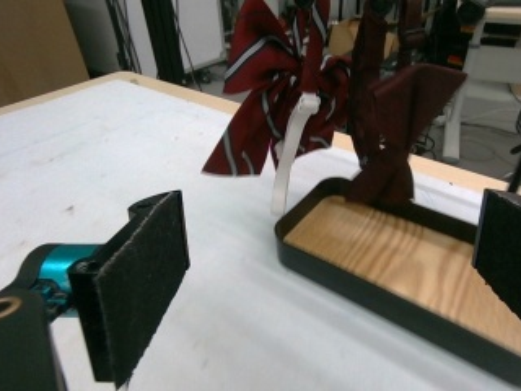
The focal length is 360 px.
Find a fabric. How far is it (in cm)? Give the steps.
Pixel: (279, 67)
Edges: (227, 77), (346, 104)
Size in pixels = √((346 − 227)² + (104 − 77)²) = 122 px
Real size ≈ 8.6 cm
Depth = focal length × real size ÷ size in pixels = 360 × 8.6 ÷ 122 = 25.4 cm
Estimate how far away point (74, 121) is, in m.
0.501
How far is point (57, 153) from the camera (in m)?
0.429
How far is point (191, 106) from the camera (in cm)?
53.6
